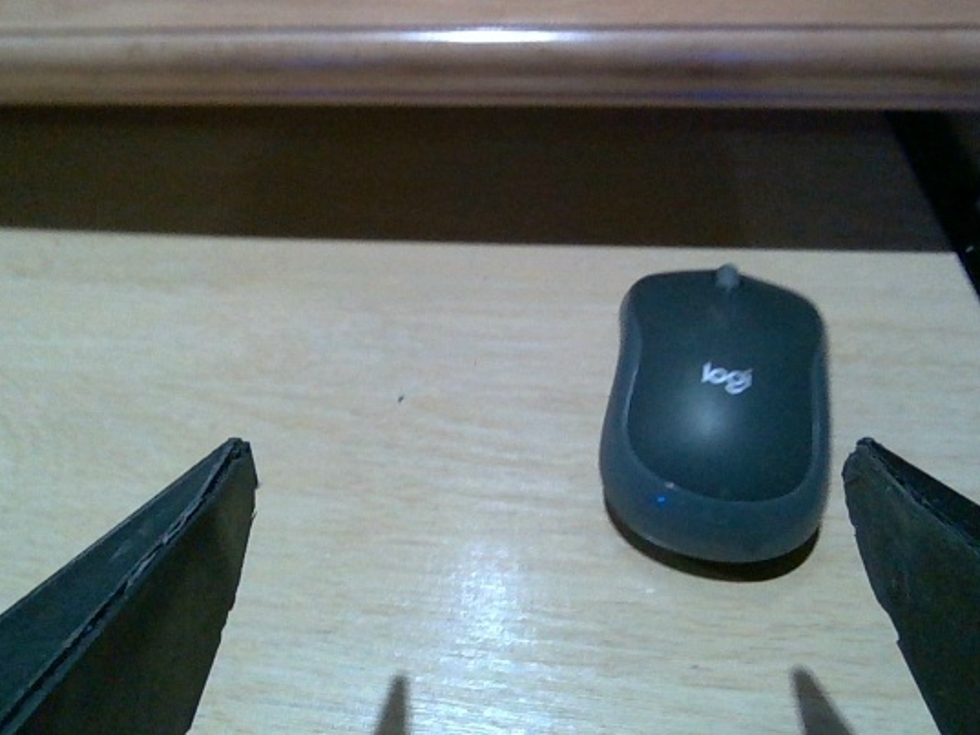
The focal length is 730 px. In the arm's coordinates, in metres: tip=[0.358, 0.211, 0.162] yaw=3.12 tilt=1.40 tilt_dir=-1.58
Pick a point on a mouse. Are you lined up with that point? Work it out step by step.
Mouse: at (712, 460)
Spot straight below the gripper: (550, 724)
Gap right in the picture ≈ 0.040 m
Gap up in the picture ≈ 0.043 m
Picture right, in the arm's axes = (cos(yaw), sin(yaw)) = (cos(3.12), sin(3.12)) = (-1.000, 0.022)
Picture up, in the arm's axes = (-sin(yaw), cos(yaw)) = (-0.022, -1.000)
Move = gap right * picture right + gap up * picture up = 0.040 * (-1.000, 0.022) + 0.043 * (-0.022, -1.000) = (-0.041, -0.042) m
New position = tip + move = (0.358, 0.211) + (-0.041, -0.042) = (0.317, 0.169) m
Length of the move = sqrt((-0.041)^2 + (-0.042)^2) = 0.059 m
Lined up (within 0.02 m)? 0.059 >= 0.02, so no
